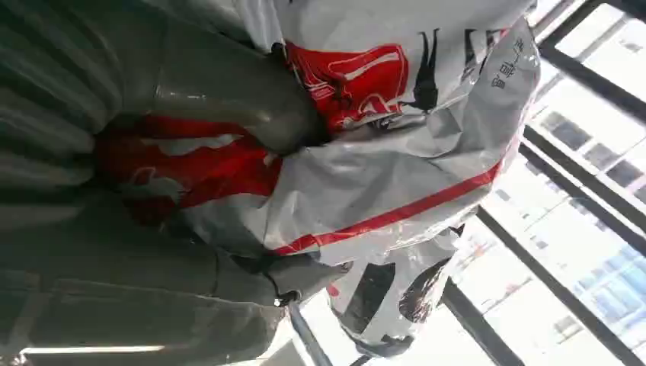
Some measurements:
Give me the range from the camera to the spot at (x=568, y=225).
189.4 centimeters
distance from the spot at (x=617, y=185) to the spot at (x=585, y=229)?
29.8 centimeters
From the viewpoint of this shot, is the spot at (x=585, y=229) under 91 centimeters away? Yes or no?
no
